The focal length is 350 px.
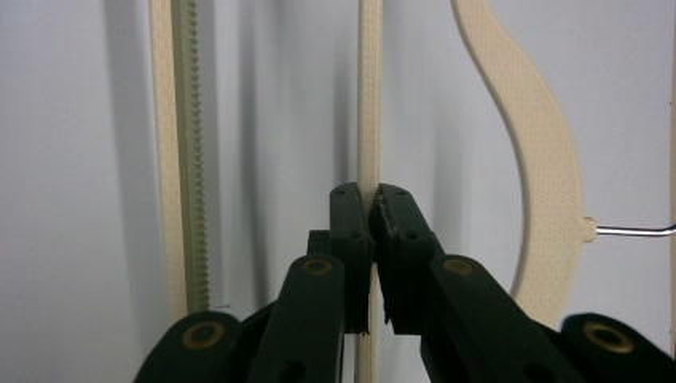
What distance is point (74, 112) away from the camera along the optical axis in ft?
0.355

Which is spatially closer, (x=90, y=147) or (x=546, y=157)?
(x=546, y=157)

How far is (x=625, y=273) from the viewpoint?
0.265 m

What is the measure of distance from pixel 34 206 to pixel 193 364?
94 millimetres

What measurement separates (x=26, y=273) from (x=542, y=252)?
0.148 meters

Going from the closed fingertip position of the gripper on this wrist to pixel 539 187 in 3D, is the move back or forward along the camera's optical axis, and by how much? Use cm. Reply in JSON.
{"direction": "back", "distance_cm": 2.5}

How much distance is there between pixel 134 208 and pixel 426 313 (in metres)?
0.099

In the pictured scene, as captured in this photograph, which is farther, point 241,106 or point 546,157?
point 241,106

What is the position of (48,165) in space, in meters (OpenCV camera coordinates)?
(-0.089, -0.008, 0.106)

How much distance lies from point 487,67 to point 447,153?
96 millimetres

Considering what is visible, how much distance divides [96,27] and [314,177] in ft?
0.293

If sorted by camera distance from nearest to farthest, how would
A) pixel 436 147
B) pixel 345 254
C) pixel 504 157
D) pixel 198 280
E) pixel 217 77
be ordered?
pixel 345 254
pixel 198 280
pixel 217 77
pixel 436 147
pixel 504 157

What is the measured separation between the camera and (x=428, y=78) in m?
0.172

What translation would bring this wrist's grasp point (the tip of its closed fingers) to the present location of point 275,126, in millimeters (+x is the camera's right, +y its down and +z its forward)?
(-33, -32, 24)

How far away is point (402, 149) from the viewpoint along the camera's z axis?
0.541 ft

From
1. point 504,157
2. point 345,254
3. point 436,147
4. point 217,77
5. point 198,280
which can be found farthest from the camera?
point 504,157

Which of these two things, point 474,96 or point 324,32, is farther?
point 474,96

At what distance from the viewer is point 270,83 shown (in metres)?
0.136

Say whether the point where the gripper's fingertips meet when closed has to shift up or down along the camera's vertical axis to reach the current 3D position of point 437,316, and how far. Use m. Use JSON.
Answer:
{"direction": "down", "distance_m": 0.017}

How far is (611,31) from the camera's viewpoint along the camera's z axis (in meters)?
0.253

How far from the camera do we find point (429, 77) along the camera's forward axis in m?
0.173

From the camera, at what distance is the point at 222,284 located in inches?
5.00

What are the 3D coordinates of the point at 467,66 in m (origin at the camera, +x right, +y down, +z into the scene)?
(0.070, -0.067, 0.185)

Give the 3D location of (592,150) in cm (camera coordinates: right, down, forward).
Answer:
(17.9, -2.8, 24.1)

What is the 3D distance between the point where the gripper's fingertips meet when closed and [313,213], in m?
0.037

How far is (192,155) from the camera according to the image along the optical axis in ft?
0.305

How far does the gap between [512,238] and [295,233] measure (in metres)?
0.134
